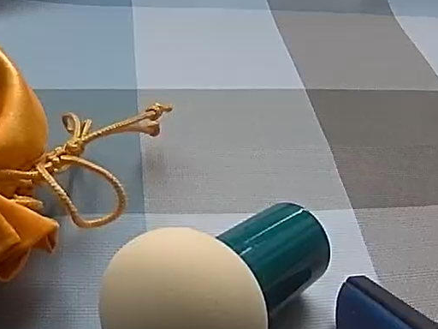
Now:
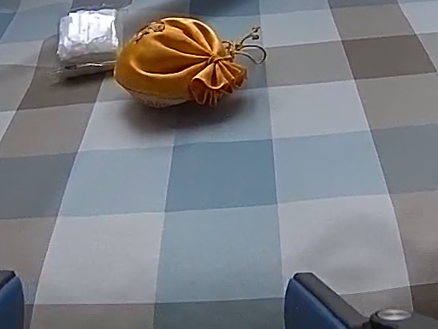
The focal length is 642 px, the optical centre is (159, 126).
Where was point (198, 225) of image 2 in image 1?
out of view
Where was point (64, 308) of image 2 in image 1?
out of view
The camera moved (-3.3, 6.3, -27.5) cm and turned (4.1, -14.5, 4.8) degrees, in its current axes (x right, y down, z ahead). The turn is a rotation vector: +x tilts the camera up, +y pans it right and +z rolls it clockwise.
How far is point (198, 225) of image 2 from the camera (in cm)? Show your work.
Match in image 1: out of view, so can't triangulate
Depth by eye ≈ 34.2 cm
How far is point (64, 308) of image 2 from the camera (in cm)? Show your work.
Match in image 1: out of view, so can't triangulate
Depth by eye ≈ 31.0 cm
